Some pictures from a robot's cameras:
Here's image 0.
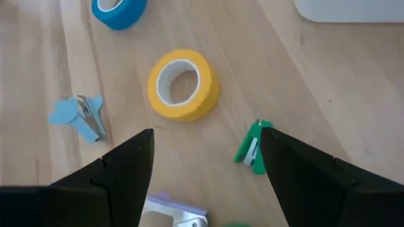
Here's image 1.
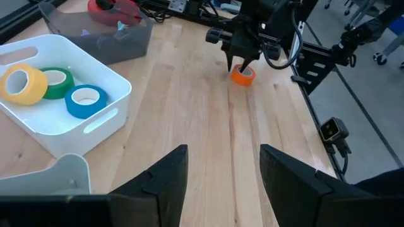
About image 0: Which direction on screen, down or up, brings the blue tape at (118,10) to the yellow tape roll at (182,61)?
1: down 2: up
1: down
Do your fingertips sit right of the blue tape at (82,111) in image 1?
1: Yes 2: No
1: Yes
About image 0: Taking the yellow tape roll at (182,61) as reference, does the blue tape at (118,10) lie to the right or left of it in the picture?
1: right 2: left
2: left
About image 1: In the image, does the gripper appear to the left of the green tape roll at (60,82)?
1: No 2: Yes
1: No
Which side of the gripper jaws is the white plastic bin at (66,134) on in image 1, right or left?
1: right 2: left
2: left
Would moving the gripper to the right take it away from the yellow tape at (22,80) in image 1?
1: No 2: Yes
2: Yes
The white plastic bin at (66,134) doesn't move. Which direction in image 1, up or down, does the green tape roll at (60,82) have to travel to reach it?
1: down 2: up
1: down
